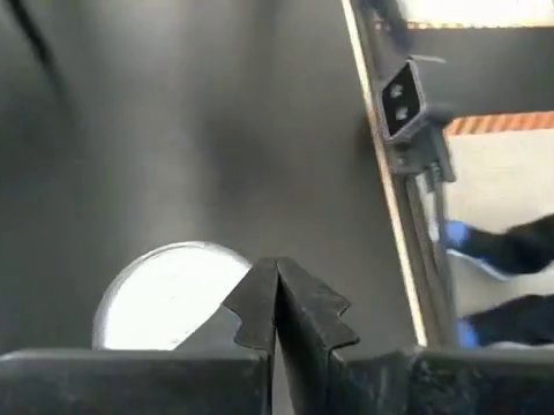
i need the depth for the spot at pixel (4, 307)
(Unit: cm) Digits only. 19.9
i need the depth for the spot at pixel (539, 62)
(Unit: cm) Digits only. 158.8
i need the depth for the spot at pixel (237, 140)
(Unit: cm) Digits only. 26.5
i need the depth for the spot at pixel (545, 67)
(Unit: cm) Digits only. 158.6
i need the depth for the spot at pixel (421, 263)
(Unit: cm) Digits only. 26.1
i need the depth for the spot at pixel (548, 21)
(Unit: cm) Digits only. 170.0
